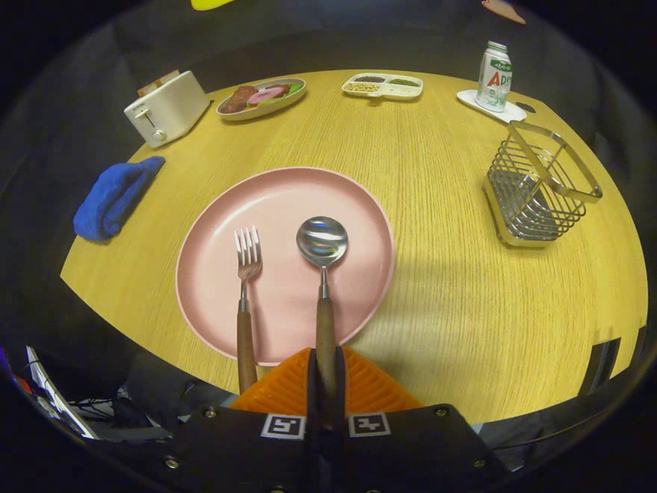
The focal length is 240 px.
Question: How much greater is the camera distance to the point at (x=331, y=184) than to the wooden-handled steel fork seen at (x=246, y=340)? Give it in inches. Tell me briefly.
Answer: 3.2 inches more distance.

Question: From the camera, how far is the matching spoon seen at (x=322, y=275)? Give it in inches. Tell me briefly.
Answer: About 7.3 inches from the camera.

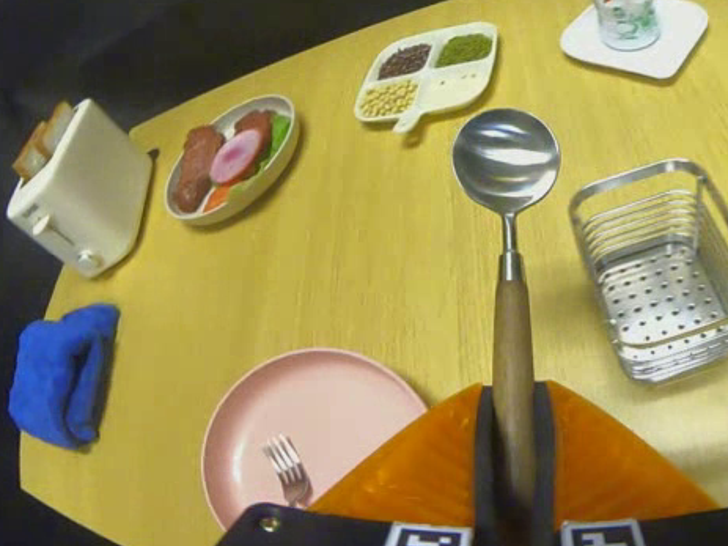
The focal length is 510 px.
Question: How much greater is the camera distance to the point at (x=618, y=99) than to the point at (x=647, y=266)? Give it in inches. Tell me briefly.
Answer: 3.9 inches more distance.

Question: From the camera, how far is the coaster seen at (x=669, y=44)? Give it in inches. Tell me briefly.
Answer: About 14.4 inches from the camera.

